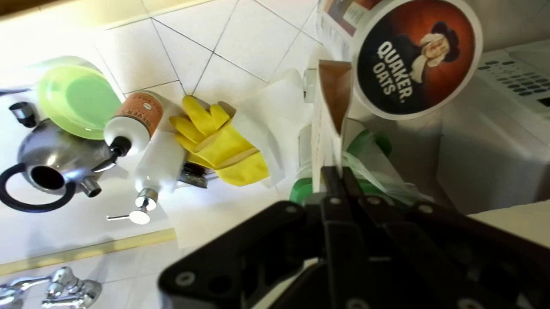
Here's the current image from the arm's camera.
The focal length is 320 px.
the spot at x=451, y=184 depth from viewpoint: 25.1 inches
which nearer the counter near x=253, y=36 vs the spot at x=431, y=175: the counter near x=253, y=36
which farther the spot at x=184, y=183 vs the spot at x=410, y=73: the spot at x=184, y=183
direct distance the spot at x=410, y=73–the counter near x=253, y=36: 11.4 inches
